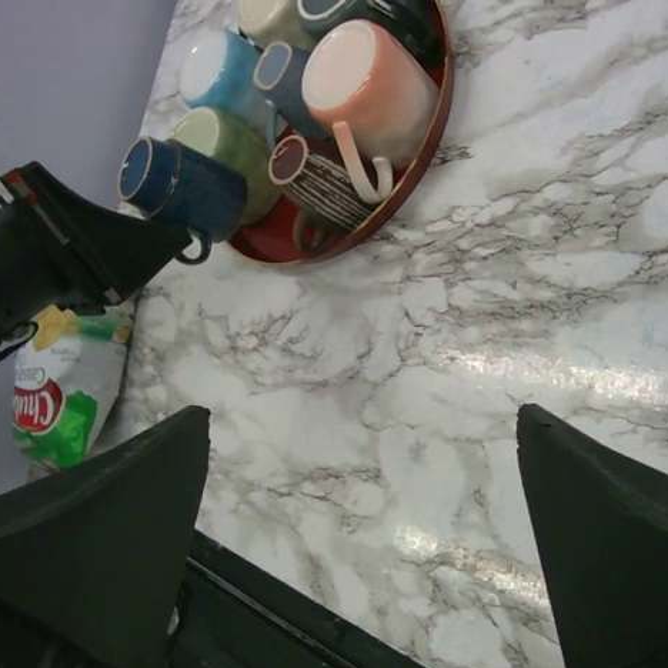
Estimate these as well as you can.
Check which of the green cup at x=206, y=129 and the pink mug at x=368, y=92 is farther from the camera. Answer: green cup
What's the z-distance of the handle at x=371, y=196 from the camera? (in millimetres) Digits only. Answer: 450
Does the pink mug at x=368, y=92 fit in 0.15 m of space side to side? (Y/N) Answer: Y
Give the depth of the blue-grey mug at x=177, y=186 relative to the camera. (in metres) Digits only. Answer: 0.407
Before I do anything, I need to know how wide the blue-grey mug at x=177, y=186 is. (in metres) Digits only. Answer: 0.058
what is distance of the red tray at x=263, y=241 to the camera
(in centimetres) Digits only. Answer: 56.9
